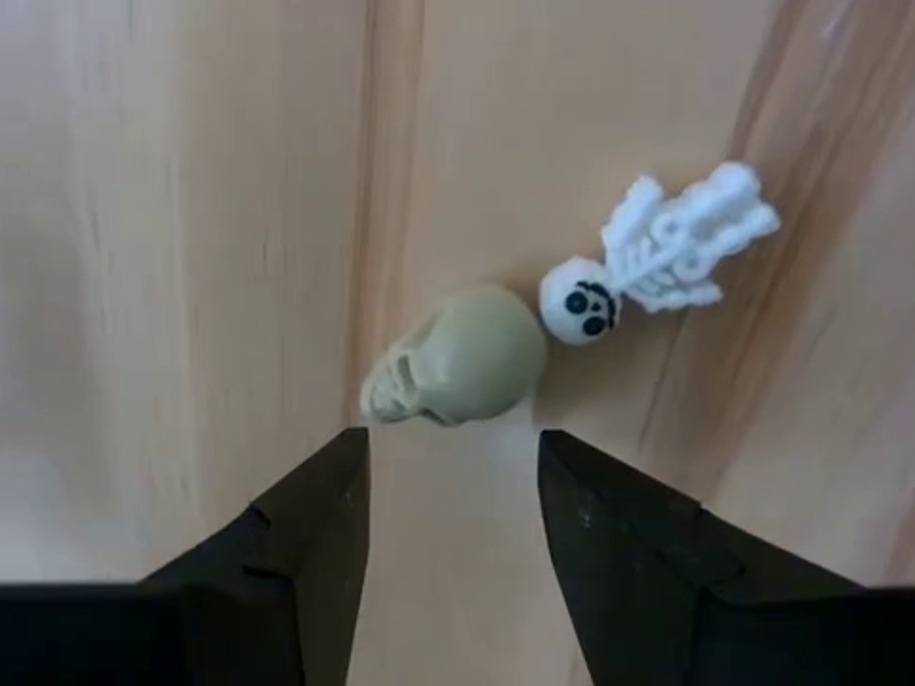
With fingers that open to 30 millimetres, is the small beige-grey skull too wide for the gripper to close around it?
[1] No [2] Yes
[1] No
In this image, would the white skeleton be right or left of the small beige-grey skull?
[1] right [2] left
[1] right
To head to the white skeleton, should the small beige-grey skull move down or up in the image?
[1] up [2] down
[1] up
